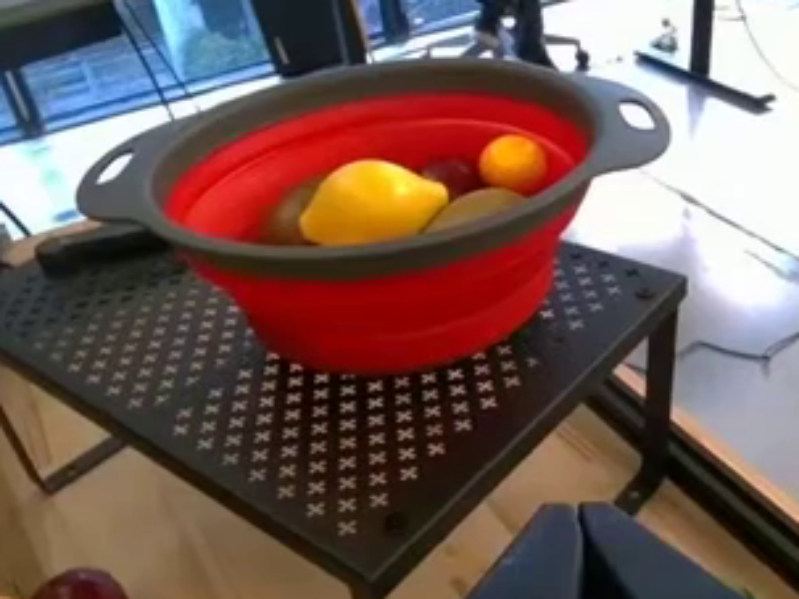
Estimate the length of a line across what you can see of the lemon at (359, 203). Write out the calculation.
Actual span: about 5.8 cm
Edges: (309, 203), (446, 203)
Apparent span = 446 - 309 = 137 px
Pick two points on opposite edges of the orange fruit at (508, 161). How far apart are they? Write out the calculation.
Actual span: about 3.1 cm
Edges: (480, 155), (544, 170)
Apparent span = sqrt((544 - 480)^2 + (170 - 155)^2) = 66 px
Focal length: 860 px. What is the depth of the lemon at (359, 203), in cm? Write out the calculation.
Distance from the camera = focal length * actual span / apparent span = 860 * 5.8 / 137 = 36.4 cm
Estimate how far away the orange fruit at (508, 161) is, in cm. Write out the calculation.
Distance from the camera = focal length * actual span / apparent span = 860 * 3.1 / 66 = 40.4 cm
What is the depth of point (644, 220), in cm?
250.7
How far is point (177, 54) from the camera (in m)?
3.60
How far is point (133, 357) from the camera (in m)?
0.39
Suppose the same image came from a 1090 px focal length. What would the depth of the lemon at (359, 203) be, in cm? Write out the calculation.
Distance from the camera = focal length * actual span / apparent span = 1090 * 5.8 / 137 = 46.1 cm
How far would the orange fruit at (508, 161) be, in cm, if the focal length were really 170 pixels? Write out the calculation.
Distance from the camera = focal length * actual span / apparent span = 170 * 3.1 / 66 = 8.0 cm
